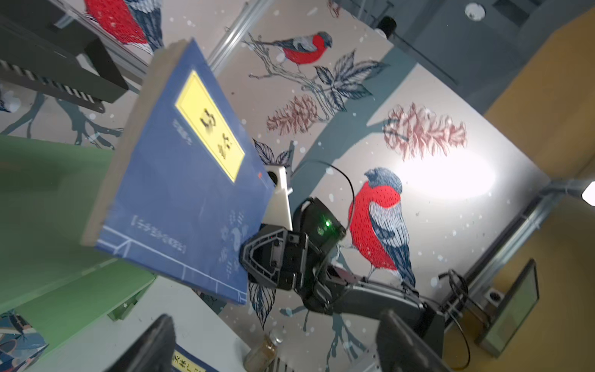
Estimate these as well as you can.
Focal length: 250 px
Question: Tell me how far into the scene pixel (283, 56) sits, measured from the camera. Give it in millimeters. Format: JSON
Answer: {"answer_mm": 808}

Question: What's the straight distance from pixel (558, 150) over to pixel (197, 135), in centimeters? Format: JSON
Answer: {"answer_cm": 122.6}

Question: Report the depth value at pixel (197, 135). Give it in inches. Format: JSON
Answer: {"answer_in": 6.6}

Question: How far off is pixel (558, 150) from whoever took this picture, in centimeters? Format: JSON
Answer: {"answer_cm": 94.7}

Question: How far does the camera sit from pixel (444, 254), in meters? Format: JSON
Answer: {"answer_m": 0.818}

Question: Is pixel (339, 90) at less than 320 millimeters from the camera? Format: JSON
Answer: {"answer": false}

